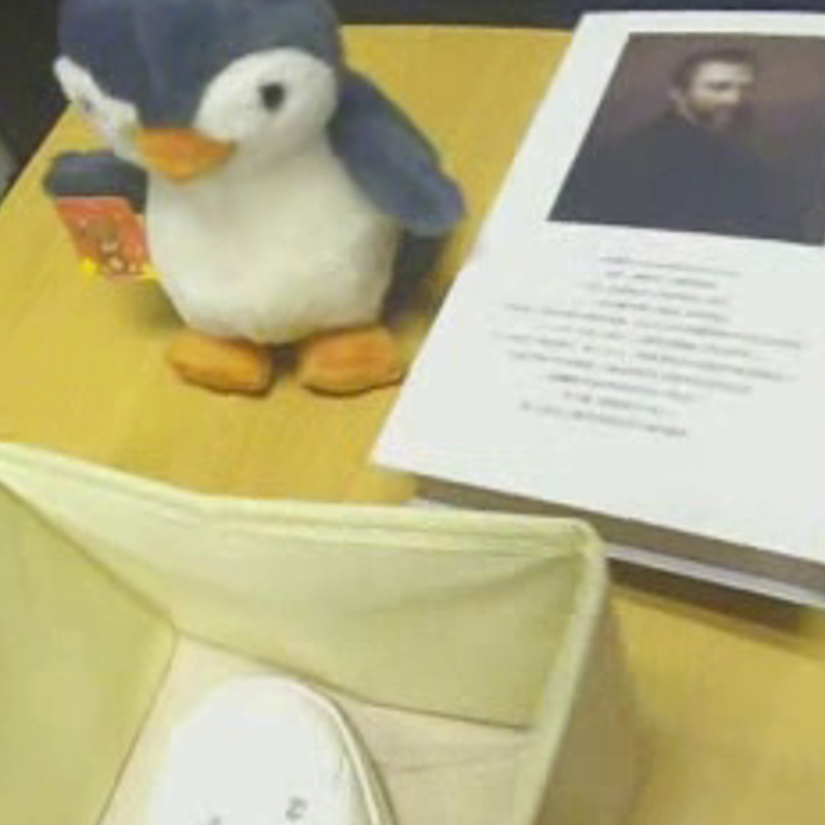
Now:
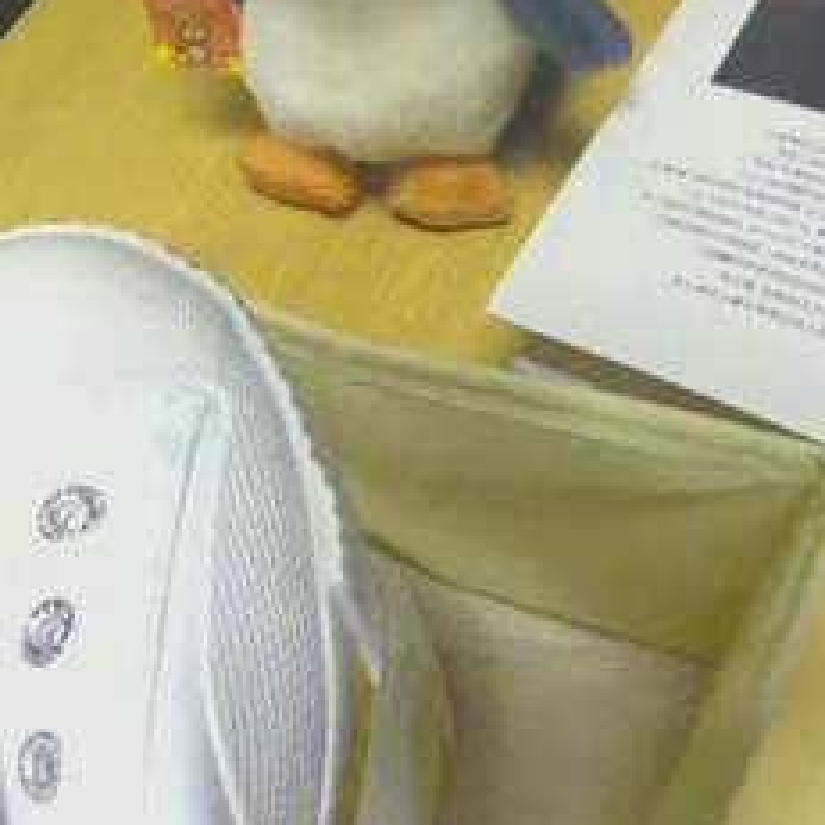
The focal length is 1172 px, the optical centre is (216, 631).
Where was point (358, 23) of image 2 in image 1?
[231, 220]
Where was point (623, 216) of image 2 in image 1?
[479, 356]
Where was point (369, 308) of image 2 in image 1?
[291, 474]
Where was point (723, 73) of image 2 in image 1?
[556, 209]
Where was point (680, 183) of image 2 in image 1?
[524, 319]
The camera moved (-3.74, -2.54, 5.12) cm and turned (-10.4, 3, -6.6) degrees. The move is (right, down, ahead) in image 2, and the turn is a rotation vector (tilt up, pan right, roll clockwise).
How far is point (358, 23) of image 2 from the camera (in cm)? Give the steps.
Same point in image 1: (231, 220)
Lens distortion: too large to triangulate
Depth by eye ≈ 33.3 cm
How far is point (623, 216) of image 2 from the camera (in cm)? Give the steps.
Same point in image 1: (479, 356)
Lens distortion: too large to triangulate
Depth by eye ≈ 32.6 cm
